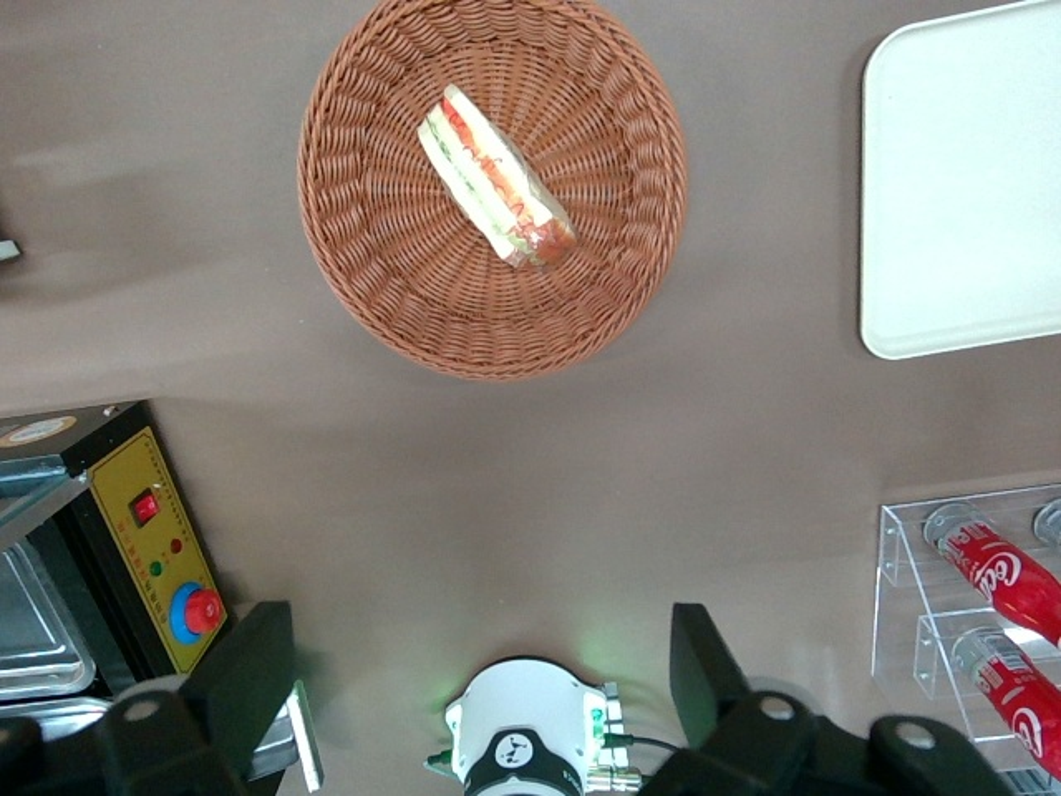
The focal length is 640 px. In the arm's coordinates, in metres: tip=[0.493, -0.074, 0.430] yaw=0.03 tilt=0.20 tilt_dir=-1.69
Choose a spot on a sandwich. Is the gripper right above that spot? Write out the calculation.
Sandwich: at (494, 181)
Spot straight below the gripper: (532, 293)
Gap right in the picture ≈ -0.022 m
Gap up in the picture ≈ 0.094 m
Picture right, in the arm's axes = (cos(yaw), sin(yaw)) = (cos(0.03), sin(0.03)) = (1.000, 0.030)
Picture up, in the arm's axes = (-sin(yaw), cos(yaw)) = (-0.030, 1.000)
Move = gap right · picture right + gap up · picture up = -0.022 · (1.000, 0.030) + 0.094 · (-0.030, 1.000) = (-0.025, 0.093) m
Target = tip + move = (0.493, -0.074) + (-0.025, 0.093) = (0.468, 0.019) m
Distance to move = √((-0.025)² + 0.093²) = 0.096 m
Lined up (within 0.02 m)? 0.096 ≥ 0.02, so no
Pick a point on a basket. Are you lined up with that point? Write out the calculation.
Basket: at (383, 249)
Spot straight below the gripper: (532, 293)
Gap right in the picture ≈ -0.126 m
Gap up in the picture ≈ 0.038 m
Picture right, in the arm's axes = (cos(yaw), sin(yaw)) = (cos(0.03), sin(0.03)) = (1.000, 0.030)
Picture up, in the arm's axes = (-sin(yaw), cos(yaw)) = (-0.030, 1.000)
Move = gap right · picture right + gap up · picture up = -0.126 · (1.000, 0.030) + 0.038 · (-0.030, 1.000) = (-0.127, 0.034) m
Target = tip + move = (0.493, -0.074) + (-0.127, 0.034) = (0.366, -0.040) m
Distance to move = √((-0.127)² + 0.034²) = 0.131 m
Lined up (within 0.02 m)? 0.131 ≥ 0.02, so no
